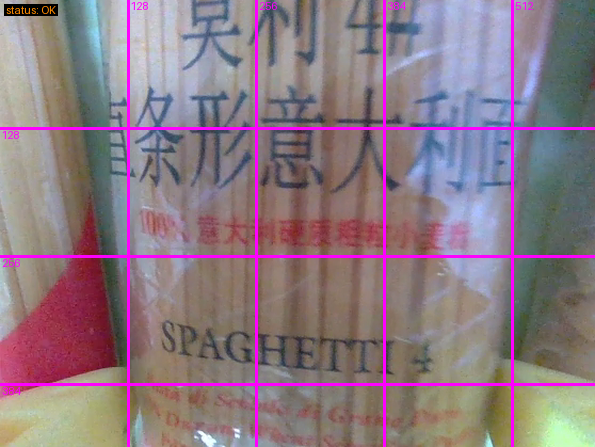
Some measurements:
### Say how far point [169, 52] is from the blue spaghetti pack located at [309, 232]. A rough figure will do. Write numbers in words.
three centimetres

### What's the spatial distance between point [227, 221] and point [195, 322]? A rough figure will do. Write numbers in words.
two centimetres

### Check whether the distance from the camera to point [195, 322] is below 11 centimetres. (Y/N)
Y

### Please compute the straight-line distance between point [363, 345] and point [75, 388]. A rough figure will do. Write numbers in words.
six centimetres

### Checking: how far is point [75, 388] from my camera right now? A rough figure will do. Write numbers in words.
eight centimetres

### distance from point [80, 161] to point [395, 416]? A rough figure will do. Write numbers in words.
eight centimetres

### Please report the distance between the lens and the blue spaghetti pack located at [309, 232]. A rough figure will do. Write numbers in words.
six centimetres

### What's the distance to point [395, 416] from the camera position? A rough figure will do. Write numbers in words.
seven centimetres

